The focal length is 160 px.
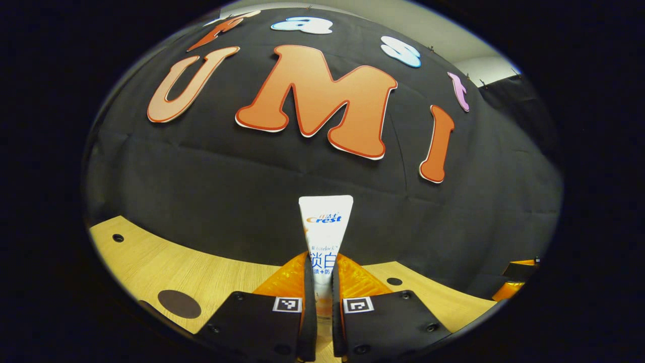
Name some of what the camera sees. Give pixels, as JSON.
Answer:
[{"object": "white toothpaste tube", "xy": [325, 232]}, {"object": "brown disc", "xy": [179, 304]}]

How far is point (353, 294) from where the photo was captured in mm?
71

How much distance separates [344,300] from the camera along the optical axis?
6.0 centimetres

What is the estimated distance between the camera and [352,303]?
0.188 feet

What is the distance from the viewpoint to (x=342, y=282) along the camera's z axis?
0.084m
